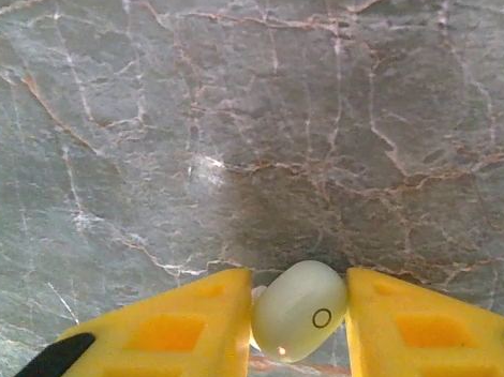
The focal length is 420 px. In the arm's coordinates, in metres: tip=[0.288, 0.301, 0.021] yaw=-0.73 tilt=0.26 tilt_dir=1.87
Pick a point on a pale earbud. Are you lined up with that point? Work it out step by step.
Pale earbud: pixel (297, 313)
Where the gripper would land: (299, 287)
Gap right in the picture: about 0.001 m
Gap up in the picture: about 0.001 m
Picture right, in the arm's axes = (cos(yaw), sin(yaw)) = (cos(-0.73), sin(-0.73)) = (0.745, -0.667)
Picture up, in the arm's axes = (-sin(yaw), cos(yaw)) = (0.667, 0.745)
Move = gap right * picture right + gap up * picture up = 0.001 * (0.745, -0.667) + 0.001 * (0.667, 0.745) = (0.001, 0.000) m
New position = tip + move = (0.288, 0.301) + (0.001, 0.000) = (0.289, 0.301) m
Length of the move = sqrt(0.001^2 + 0.000^2) = 0.001 m
Lined up (within 0.02 m)? 0.001 < 0.02, so yes
